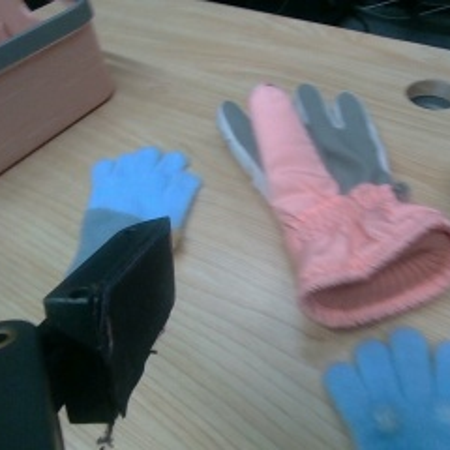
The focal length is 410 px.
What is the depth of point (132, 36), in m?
0.488
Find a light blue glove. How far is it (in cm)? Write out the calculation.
Pixel: (147, 186)
Opposite edges: (85, 216), (198, 177)
Size in the image = sqrt((198 - 85)**2 + (216 - 177)**2) = 120 px
Real size ~ 8.6 cm
Depth = focal length * real size / size in the image = 410 * 8.6 / 120 = 29.4 cm
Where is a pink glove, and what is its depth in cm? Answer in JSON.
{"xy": [377, 248], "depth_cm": 20.5}
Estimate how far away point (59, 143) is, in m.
0.360
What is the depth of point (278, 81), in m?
0.402
